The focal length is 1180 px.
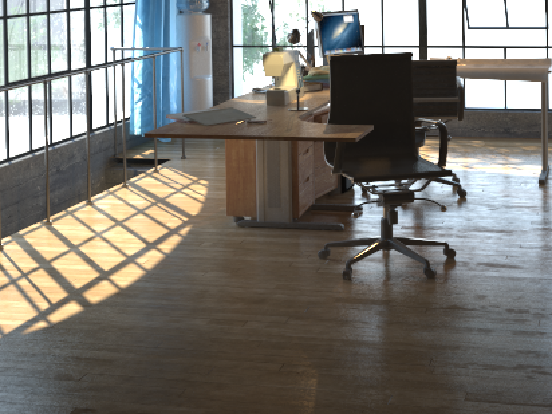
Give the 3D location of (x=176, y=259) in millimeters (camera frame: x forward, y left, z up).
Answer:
(6108, 497, -250)

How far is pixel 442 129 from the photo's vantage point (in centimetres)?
571

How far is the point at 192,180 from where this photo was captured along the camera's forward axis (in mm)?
8158

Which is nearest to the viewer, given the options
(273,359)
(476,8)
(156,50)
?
(273,359)

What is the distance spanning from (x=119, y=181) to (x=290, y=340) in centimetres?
451

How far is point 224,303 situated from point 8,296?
1.00 m

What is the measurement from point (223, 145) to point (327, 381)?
534cm

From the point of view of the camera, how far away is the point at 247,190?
22.1ft

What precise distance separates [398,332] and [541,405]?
0.89 meters

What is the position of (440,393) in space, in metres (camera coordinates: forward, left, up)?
(4.23, -0.57, -0.63)

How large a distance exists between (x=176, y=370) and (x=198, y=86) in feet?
18.5

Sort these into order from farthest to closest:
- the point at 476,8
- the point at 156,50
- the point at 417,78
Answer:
1. the point at 476,8
2. the point at 156,50
3. the point at 417,78

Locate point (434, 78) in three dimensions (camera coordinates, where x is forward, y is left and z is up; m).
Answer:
(7.25, -0.98, 0.78)

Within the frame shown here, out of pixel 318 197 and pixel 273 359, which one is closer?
pixel 273 359

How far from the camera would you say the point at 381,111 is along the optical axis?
597cm

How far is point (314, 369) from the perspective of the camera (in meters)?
4.51

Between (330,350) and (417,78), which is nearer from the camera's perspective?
(330,350)

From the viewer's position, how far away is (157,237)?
657 centimetres

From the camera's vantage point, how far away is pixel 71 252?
6.30 metres

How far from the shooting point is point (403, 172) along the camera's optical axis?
566 cm

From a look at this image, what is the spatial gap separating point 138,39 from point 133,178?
1.56 meters

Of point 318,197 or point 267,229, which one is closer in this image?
point 267,229

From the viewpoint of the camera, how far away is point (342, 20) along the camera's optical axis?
8.08 m
